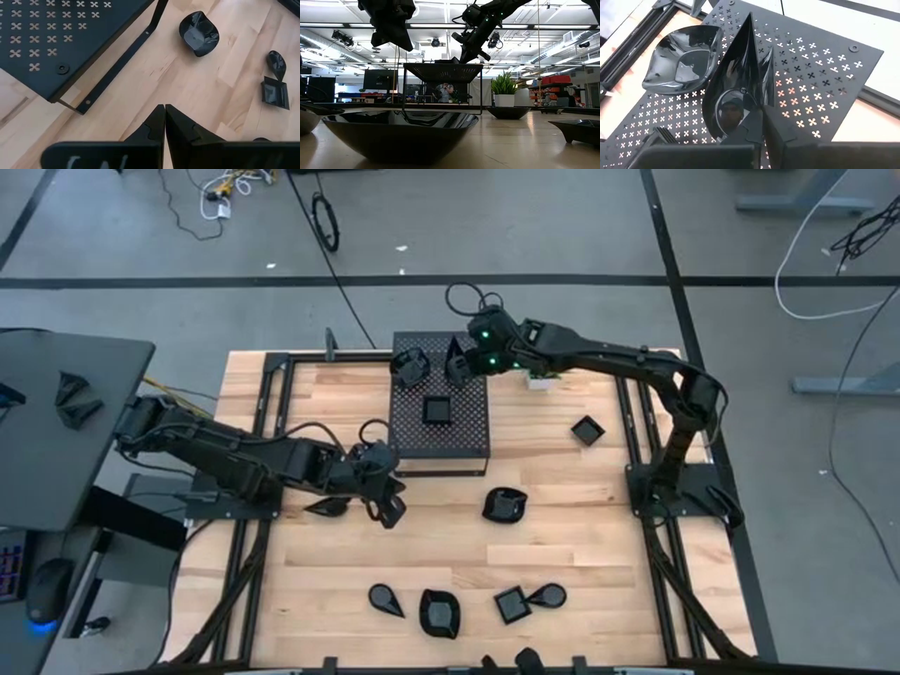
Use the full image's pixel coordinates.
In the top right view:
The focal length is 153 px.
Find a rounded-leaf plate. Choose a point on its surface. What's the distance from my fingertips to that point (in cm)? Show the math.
Where the fingertips would meet: pixel (763, 111), depth ≈ 10.9 cm
Rounded-leaf plate: pixel (682, 59), depth ≈ 19.2 cm
Forward = object depth - fingertip depth = 19.2 - 10.9 = 8.3 cm
Right of the fingertips ≈ -9.5 cm
Down from the fingertips ≈ -5.2 cm
Distance = sqrt(forward^2 + right^2 + down^2) = sqrt(8.3^2 + (-9.5)^2 + (-5.2)^2) = 13.6 cm
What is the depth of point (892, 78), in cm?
25.4
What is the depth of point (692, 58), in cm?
19.0
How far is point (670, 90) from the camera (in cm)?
16.6
